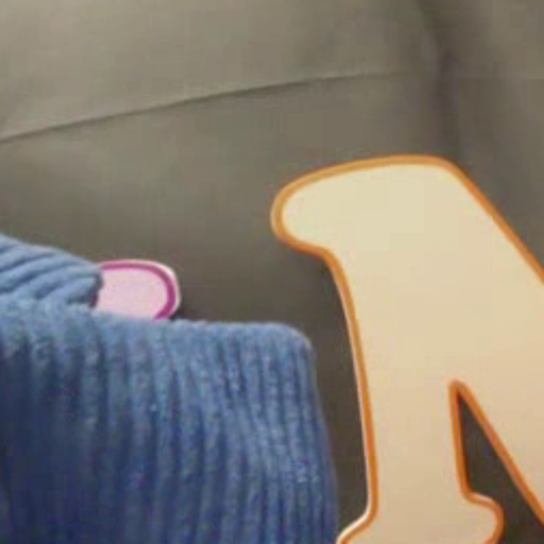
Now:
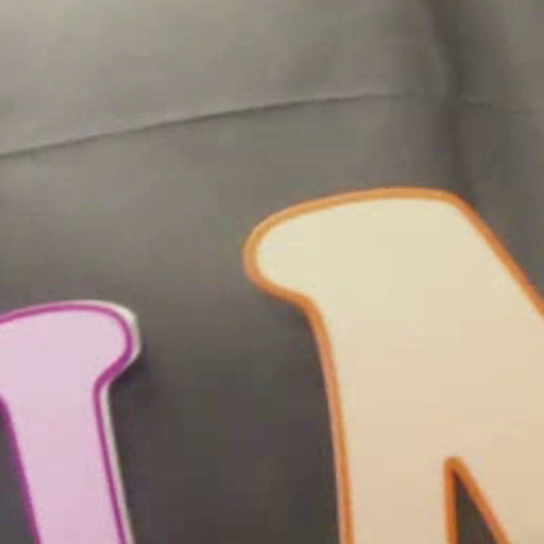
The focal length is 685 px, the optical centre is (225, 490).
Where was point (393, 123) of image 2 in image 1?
[390, 98]
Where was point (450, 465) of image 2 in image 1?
[455, 389]
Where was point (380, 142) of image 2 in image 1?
[380, 115]
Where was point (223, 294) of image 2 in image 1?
[253, 249]
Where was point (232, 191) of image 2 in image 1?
[251, 161]
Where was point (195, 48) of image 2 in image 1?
[208, 32]
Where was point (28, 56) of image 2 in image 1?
[51, 41]
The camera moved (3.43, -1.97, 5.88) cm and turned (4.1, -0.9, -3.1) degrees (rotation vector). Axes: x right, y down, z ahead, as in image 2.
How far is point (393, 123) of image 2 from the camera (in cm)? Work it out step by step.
In image 1: (390, 98)
Lens distortion: too large to triangulate
Depth ≈ 35.3 cm
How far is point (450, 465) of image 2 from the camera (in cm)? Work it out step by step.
In image 1: (455, 389)
Lens distortion: too large to triangulate
Depth ≈ 36.9 cm
